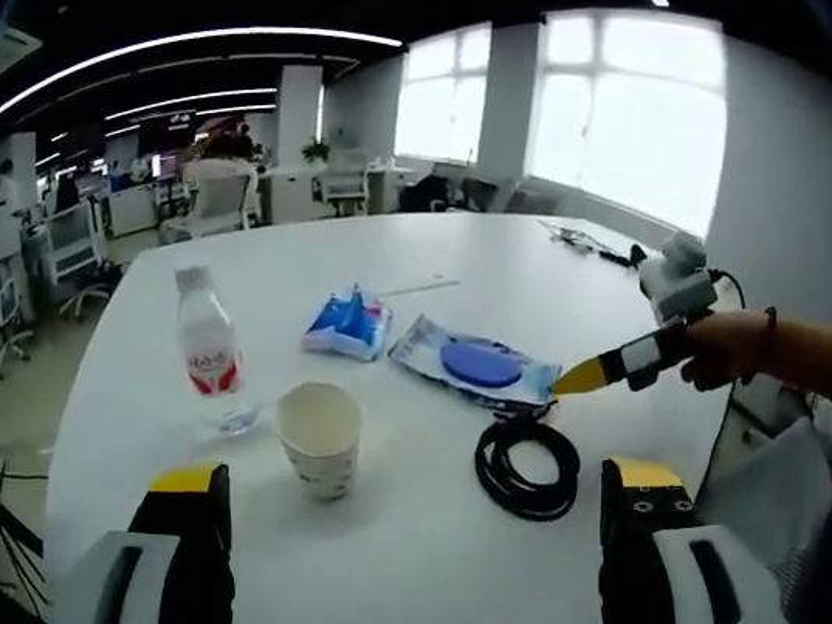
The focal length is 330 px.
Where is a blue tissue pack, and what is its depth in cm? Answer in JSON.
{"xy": [350, 325], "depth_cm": 44.0}
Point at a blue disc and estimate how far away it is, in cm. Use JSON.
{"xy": [477, 364], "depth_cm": 41.0}
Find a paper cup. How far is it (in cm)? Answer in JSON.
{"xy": [319, 418], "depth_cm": 23.9}
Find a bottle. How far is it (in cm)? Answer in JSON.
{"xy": [206, 333], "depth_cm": 22.8}
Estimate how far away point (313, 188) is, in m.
2.976
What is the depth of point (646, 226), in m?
1.814
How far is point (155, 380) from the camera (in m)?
0.335
